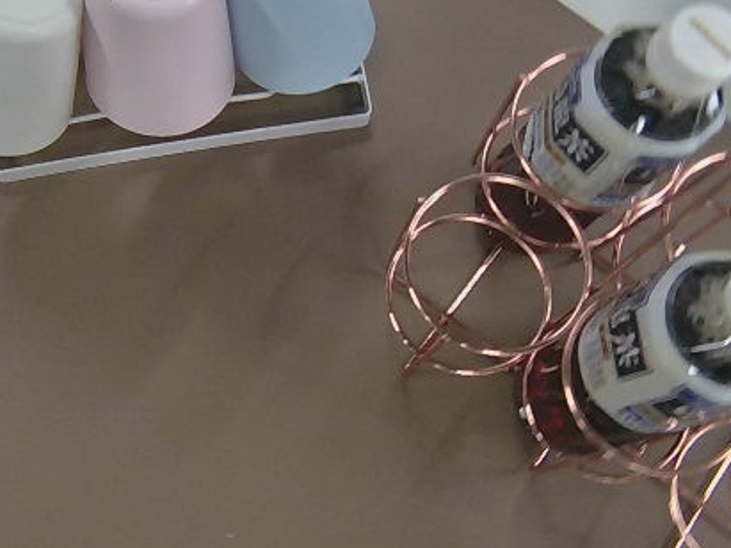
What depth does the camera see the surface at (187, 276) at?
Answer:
47.9 centimetres
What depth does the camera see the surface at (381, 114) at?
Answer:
52.1 centimetres
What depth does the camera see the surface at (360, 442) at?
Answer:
46.3 centimetres
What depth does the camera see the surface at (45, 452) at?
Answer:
44.2 centimetres
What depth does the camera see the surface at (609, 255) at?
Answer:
50.9 centimetres
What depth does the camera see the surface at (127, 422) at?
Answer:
45.2 centimetres
